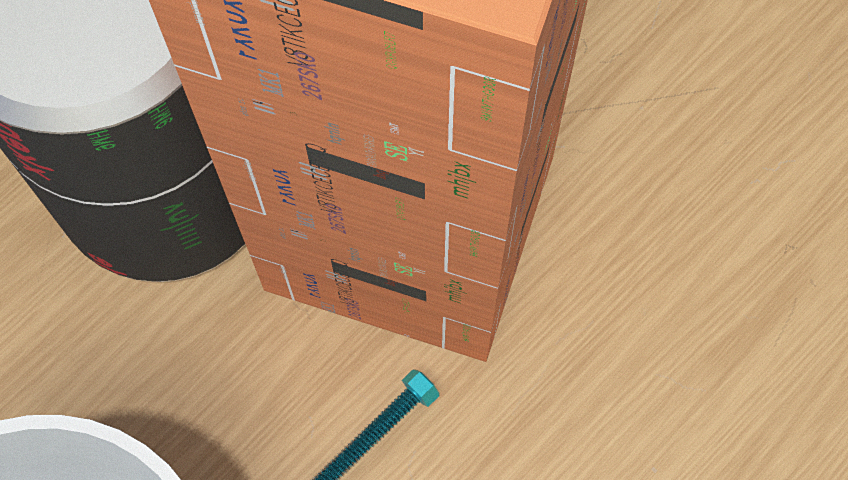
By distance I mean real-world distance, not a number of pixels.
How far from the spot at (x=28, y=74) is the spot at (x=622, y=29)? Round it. 20 cm
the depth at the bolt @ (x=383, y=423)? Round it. 40 cm
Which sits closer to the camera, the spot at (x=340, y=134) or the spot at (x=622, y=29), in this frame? the spot at (x=340, y=134)
